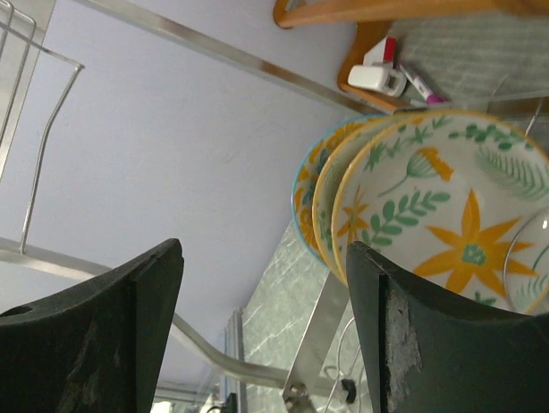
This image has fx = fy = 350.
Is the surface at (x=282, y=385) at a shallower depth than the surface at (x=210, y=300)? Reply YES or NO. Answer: YES.
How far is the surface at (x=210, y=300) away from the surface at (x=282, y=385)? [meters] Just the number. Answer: 0.485
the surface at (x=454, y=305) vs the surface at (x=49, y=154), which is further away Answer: surface at (x=49, y=154)
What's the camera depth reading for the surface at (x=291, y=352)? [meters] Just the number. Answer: 0.507
